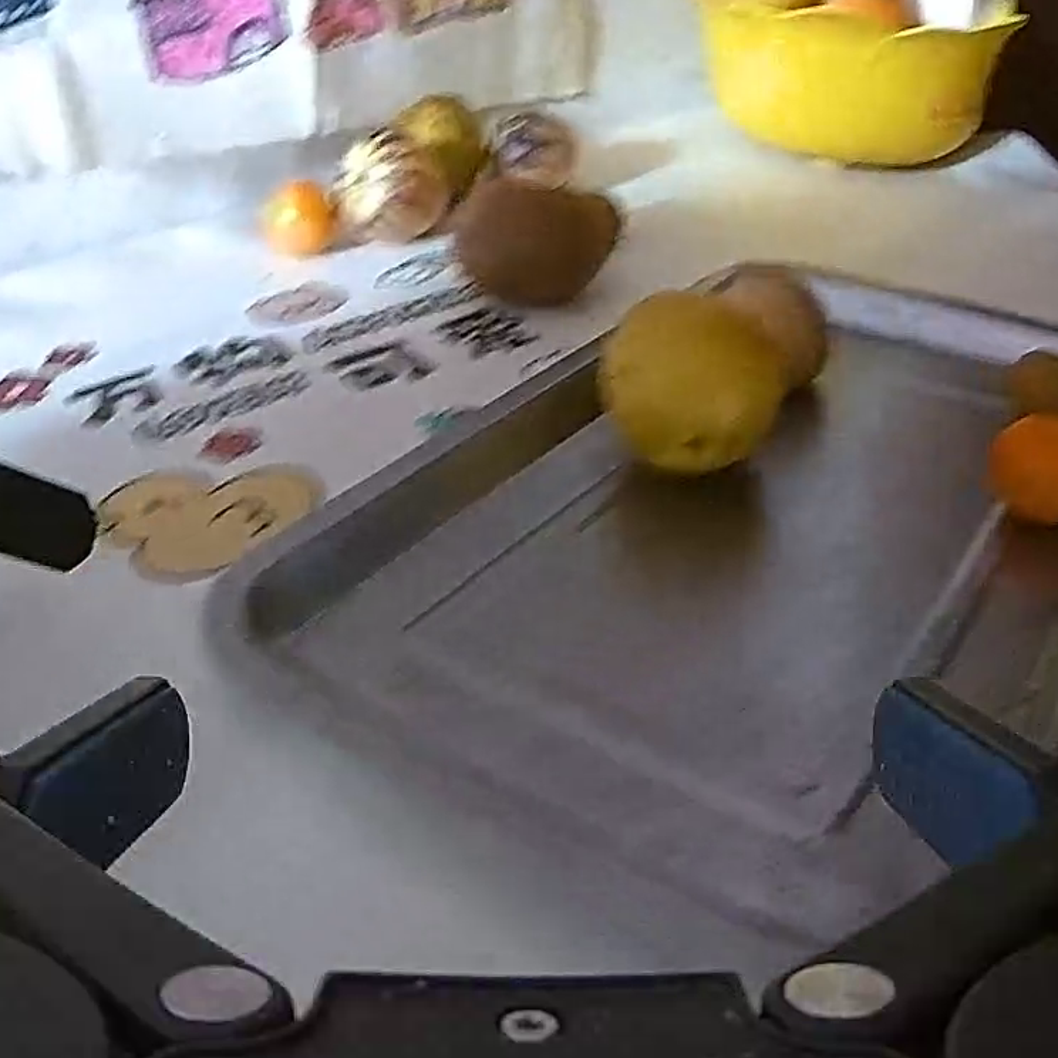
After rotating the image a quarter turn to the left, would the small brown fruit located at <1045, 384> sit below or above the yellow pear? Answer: Above
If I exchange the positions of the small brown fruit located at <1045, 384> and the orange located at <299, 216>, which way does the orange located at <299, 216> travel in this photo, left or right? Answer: Right
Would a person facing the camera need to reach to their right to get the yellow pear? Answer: No
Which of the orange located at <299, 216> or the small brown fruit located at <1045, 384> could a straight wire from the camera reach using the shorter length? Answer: The small brown fruit
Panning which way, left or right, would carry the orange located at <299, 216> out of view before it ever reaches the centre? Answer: Right
